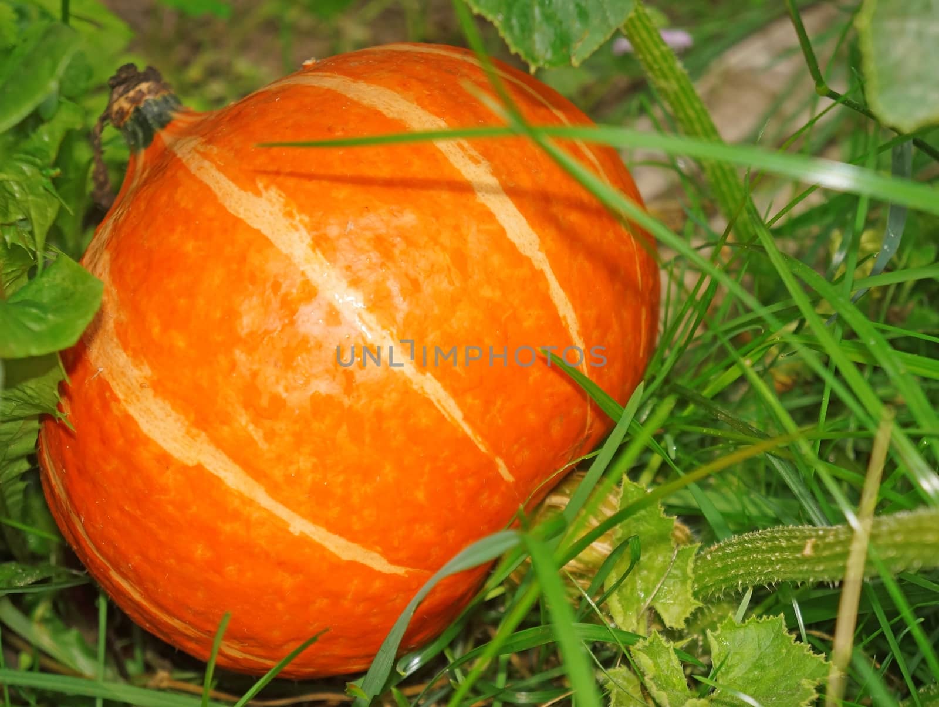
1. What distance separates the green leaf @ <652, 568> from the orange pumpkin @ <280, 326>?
13.4 centimetres
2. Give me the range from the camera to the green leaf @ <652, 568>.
39.8 centimetres
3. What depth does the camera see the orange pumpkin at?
35.8 centimetres
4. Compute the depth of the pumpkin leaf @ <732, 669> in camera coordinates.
36.9 centimetres
